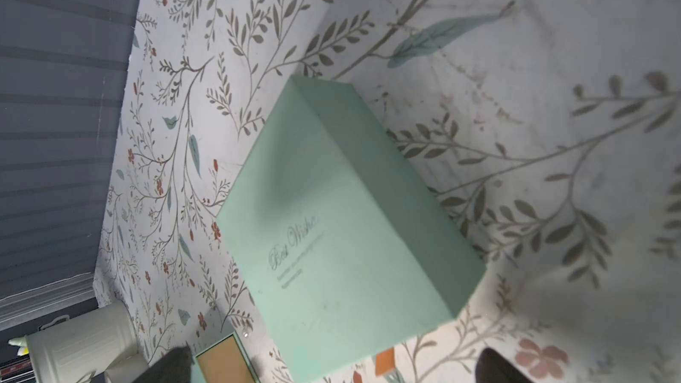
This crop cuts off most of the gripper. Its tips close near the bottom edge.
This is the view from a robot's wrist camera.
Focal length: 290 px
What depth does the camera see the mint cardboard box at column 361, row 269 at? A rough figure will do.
4 in
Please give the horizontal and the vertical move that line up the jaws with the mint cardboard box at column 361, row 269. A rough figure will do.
0 in to the right, 1 in up
